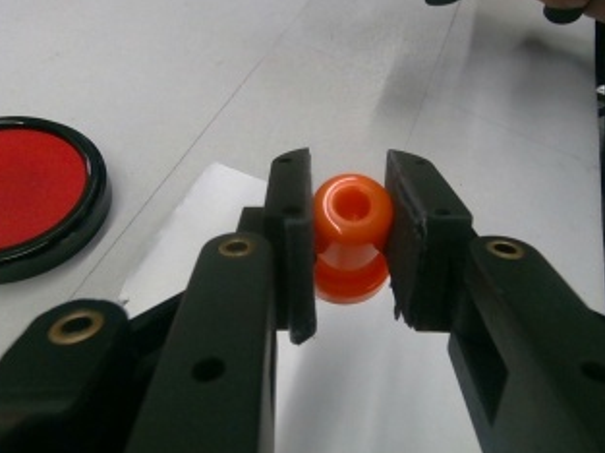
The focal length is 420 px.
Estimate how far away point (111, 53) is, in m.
0.216
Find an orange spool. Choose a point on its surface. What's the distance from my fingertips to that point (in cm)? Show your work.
Where the fingertips would meet: at (337, 208), depth ≈ 10.8 cm
Orange spool: at (350, 202), depth ≈ 9.8 cm
Forward = object depth - fingertip depth = 9.8 - 10.8 = -1.0 cm
Right of the fingertips ≈ 0.3 cm
Down from the fingertips ≈ -0.1 cm
Distance = √(forward² + right² + down²) = √((-1.0)² + 0.3² + (-0.1)²) = 1.0 cm
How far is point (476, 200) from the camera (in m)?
0.207
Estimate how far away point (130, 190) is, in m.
0.174
